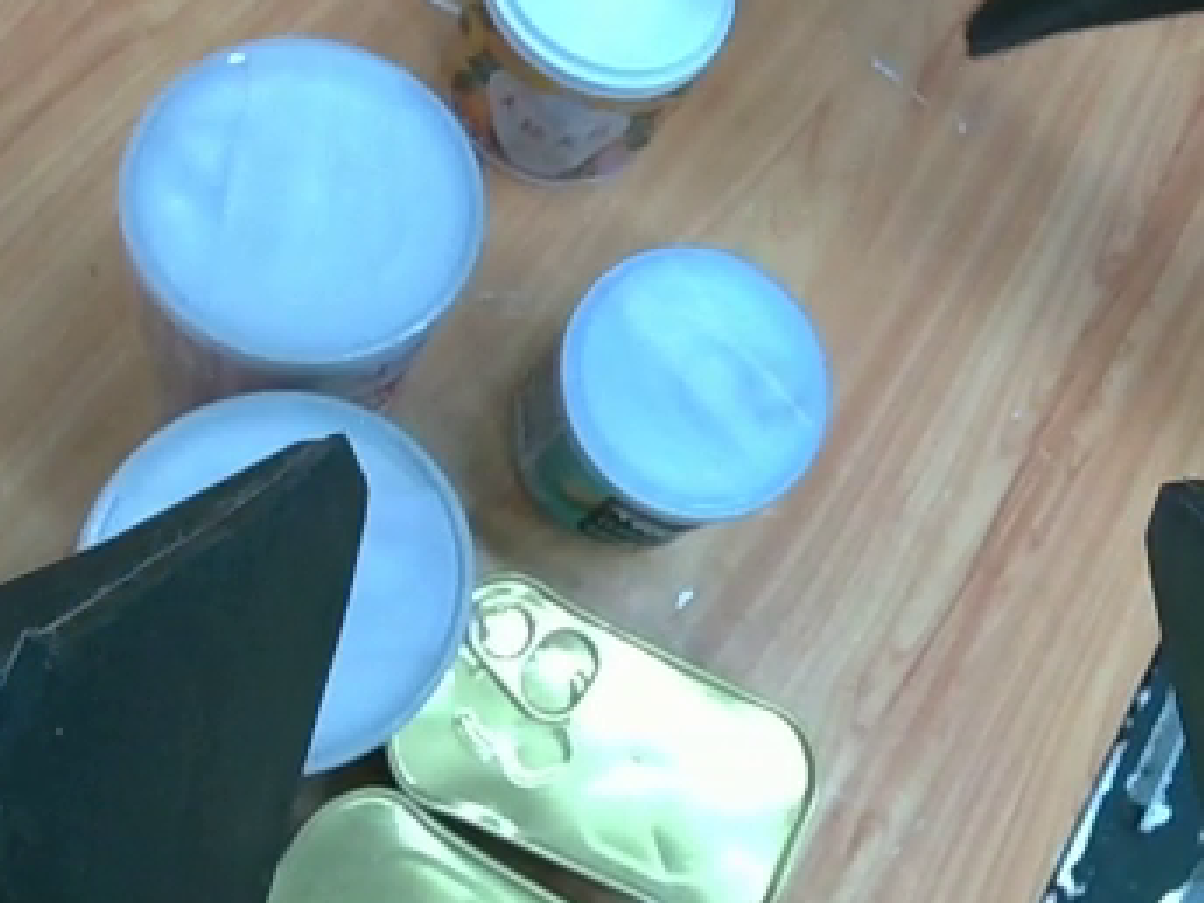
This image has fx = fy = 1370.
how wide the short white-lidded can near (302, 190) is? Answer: 65 mm.
